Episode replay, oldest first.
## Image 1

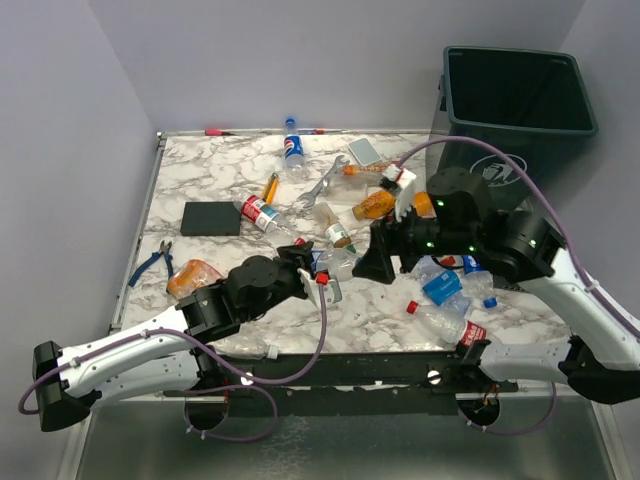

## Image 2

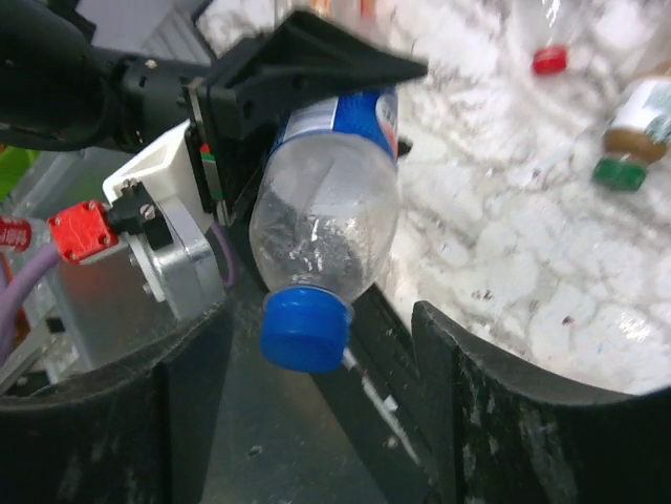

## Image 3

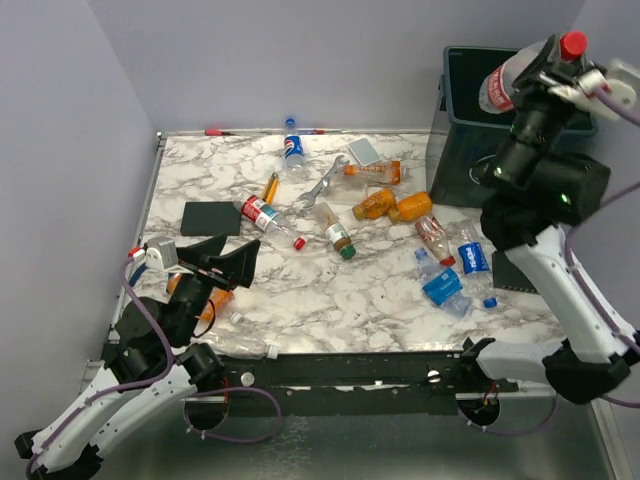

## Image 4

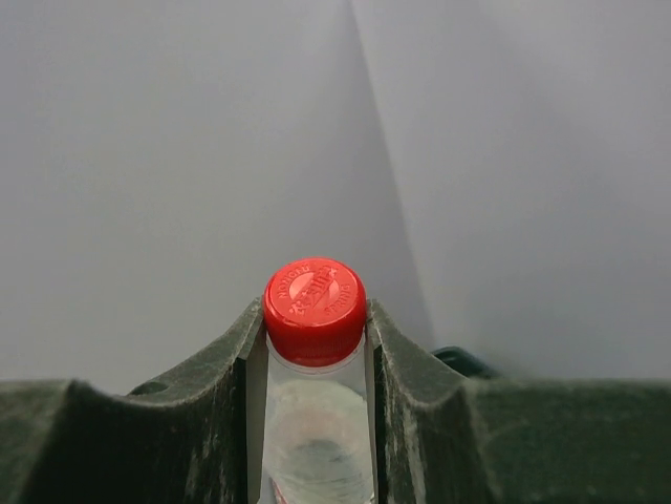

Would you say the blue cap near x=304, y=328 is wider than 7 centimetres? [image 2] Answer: No.
